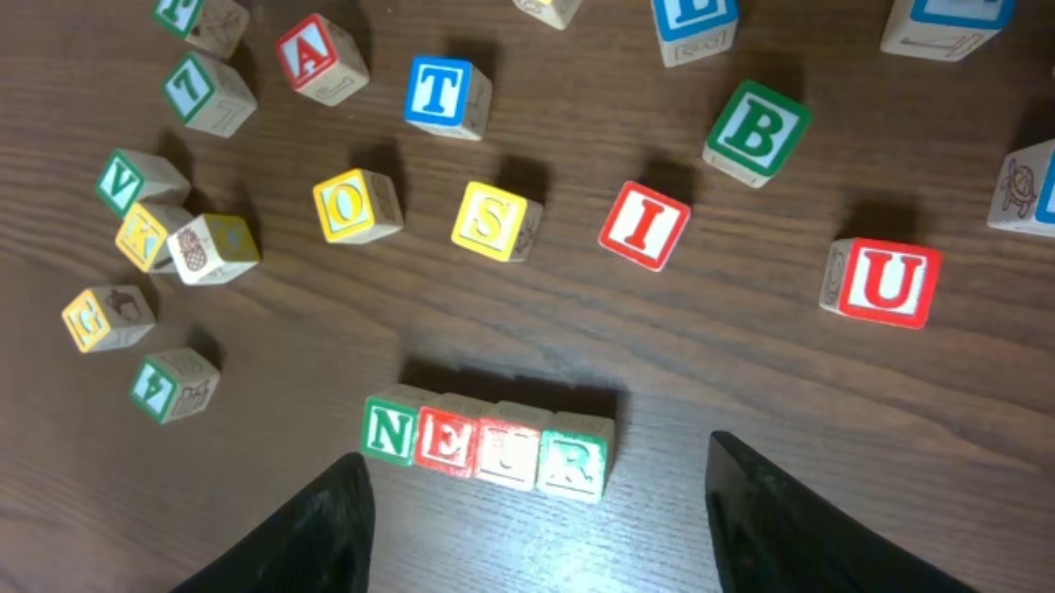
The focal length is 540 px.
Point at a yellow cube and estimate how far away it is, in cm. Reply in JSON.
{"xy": [497, 228], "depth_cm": 24.3}
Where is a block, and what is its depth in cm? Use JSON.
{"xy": [881, 274], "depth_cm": 20.0}
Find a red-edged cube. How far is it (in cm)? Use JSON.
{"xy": [647, 223], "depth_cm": 22.3}
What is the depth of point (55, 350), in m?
0.371
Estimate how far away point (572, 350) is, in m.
0.266
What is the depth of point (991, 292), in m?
0.215
